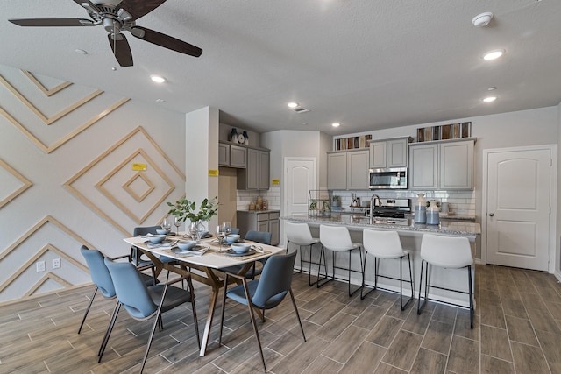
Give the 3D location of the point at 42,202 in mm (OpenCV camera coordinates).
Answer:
(-2948, 195, 3307)

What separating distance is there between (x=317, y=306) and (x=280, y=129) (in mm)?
4019

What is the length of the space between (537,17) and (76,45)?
4.02 m

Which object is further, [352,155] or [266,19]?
[352,155]

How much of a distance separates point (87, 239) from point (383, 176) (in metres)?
5.28

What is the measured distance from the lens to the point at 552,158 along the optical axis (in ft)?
14.0

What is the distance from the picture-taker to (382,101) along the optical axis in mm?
4090

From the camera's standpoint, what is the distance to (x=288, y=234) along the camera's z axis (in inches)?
153

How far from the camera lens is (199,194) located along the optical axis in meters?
4.55

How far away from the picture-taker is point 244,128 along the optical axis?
5.95 m

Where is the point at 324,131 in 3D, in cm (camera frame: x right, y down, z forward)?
(104, -129, 624)

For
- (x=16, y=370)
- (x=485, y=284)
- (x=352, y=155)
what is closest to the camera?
(x=16, y=370)

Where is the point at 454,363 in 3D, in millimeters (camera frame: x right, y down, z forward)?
(1345, 1362, 2064)

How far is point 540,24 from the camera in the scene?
219cm

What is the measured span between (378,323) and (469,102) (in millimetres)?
3587

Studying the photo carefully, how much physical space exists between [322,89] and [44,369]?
155 inches

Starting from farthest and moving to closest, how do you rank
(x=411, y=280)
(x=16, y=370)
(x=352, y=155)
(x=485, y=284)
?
(x=352, y=155), (x=485, y=284), (x=411, y=280), (x=16, y=370)

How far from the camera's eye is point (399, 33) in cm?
233

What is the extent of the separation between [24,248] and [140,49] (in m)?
2.73

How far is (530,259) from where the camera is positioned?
4.44 metres

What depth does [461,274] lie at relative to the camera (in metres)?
3.03

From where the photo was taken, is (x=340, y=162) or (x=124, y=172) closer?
(x=124, y=172)

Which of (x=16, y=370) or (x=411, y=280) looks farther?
(x=411, y=280)
